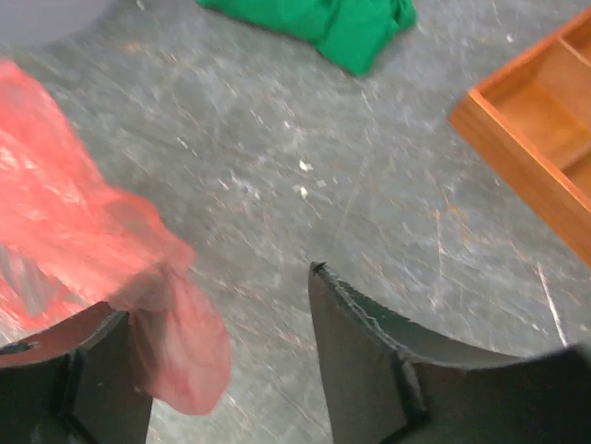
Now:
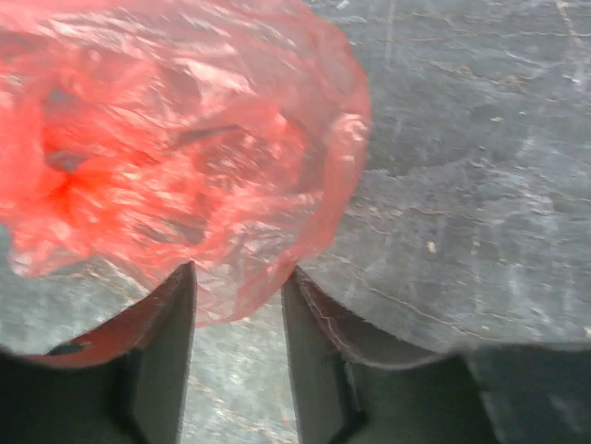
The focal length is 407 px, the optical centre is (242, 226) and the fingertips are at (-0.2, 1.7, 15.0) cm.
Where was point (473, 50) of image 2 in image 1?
[387, 257]
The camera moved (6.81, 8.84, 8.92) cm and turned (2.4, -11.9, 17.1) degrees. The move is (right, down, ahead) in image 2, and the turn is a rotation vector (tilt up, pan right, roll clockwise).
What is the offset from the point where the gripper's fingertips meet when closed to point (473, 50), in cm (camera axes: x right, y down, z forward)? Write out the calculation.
Match in image 1: (387, 257)
Lens distortion: small
Corrected for the turn = (387, 257) rotated by (-2.4, 11.9, -17.1) degrees = (496, 216)
Parallax in y = 216 - 50 = 166 px
Pixels from centre = 216 - 226 = -10 px
Depth = (focal length * move down - pixels from centre * move ahead) / parallax = (407 * 8.84 - (-10) * 8.92) / 166 = (3597.88 - (-89.2)) / 166 = 3687.08 / 166 = 22.2 cm
Right of the camera = (x - centre x) * depth / focal length = (473 - 242) * 22.2 / 407 = 12.6 cm
Down from the camera = (y - centre y) * depth / focal length = (50 - 226) * 22.2 / 407 = -9.6 cm
Offset = (right, down, depth) - fingertips = (12.6, -9.6, 22.2) - (-0.2, 1.7, 15.0) = (12.8, -11.3, 7.2) cm
Between the fingers? no
